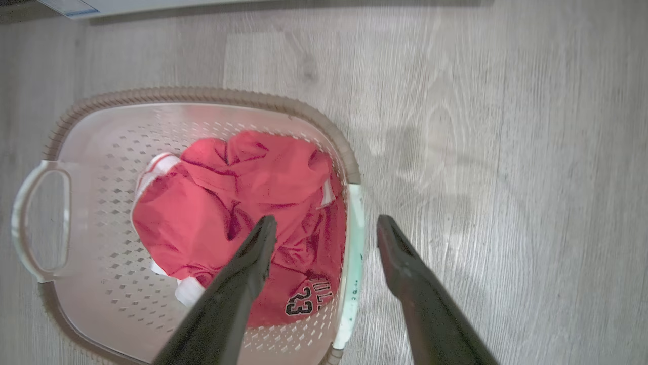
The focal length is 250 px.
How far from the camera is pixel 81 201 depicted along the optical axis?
0.248 m

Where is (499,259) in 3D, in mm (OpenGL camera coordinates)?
(219, -97, -303)

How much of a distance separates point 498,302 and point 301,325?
9.52 inches

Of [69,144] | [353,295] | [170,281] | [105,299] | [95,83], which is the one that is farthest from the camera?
[95,83]

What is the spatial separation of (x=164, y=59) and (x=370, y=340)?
536 millimetres

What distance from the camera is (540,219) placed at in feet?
0.976

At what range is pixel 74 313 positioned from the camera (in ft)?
0.793

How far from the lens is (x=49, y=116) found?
464 millimetres

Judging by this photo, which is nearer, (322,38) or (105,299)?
(105,299)

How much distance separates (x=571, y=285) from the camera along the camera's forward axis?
0.285 meters

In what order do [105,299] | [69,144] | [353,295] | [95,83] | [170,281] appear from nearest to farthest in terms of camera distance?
[353,295] → [69,144] → [105,299] → [170,281] → [95,83]

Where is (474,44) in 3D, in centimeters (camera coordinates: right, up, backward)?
(20.1, 18.0, -32.2)

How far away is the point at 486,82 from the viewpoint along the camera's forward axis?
1.044ft

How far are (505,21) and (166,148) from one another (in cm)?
46.4

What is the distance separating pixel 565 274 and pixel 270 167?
37.3 centimetres

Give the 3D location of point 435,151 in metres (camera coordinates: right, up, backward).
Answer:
(0.148, 0.038, -0.325)

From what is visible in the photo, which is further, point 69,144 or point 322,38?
point 322,38

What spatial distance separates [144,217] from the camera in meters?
0.296

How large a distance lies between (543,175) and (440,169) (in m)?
0.124

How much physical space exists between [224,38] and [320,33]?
15.4 cm

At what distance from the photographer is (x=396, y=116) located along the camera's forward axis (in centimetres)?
33.6

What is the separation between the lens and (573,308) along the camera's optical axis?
0.283 m

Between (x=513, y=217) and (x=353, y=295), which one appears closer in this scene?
(x=353, y=295)
